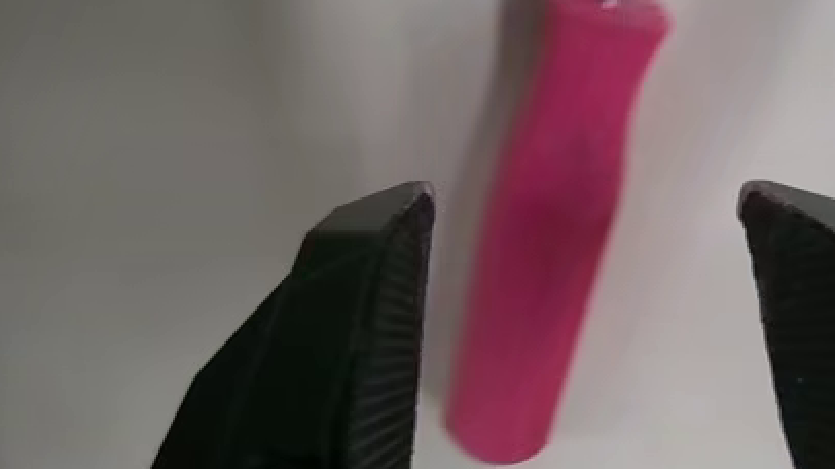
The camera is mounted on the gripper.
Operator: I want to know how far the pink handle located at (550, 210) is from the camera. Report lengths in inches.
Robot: 5in
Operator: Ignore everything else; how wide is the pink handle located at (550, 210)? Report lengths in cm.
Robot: 2cm
